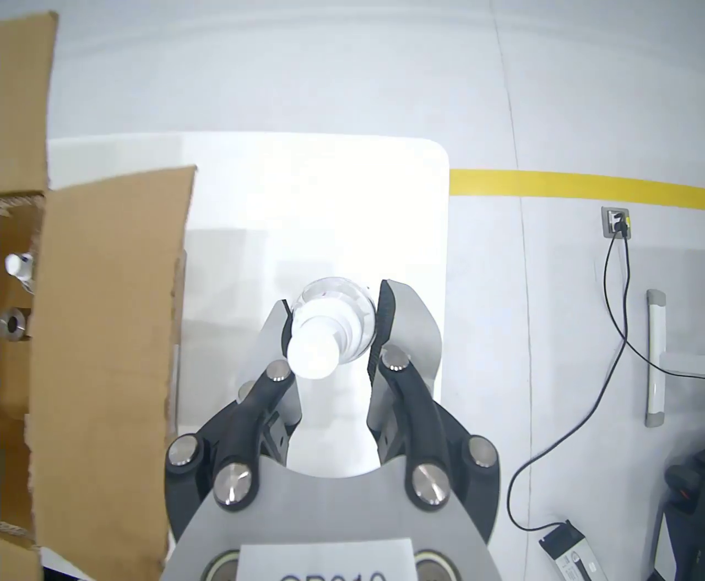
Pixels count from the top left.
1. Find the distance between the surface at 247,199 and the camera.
Looks like 31.8 cm.
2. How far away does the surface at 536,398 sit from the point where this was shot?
The camera is 83.9 cm from the surface at 536,398.
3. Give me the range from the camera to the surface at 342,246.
Its depth is about 31.1 cm.
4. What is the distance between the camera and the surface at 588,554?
Maybe 73.0 cm.
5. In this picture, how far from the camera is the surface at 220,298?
Somewhere near 30.9 cm.
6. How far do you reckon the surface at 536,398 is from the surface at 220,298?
About 100.3 cm apart.
